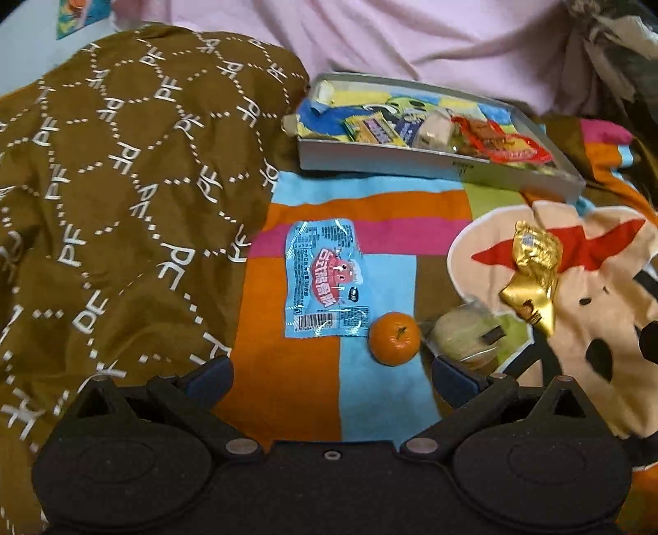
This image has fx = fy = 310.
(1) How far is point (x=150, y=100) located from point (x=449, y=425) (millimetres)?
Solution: 362 millimetres
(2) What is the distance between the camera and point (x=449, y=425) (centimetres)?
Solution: 6.7 centimetres
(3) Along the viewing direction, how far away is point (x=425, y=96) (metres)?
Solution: 0.426 metres
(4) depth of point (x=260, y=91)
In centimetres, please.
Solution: 29.1 centimetres
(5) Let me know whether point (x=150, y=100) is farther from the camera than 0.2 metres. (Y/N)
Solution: Y
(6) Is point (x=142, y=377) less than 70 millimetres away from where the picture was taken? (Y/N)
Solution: N
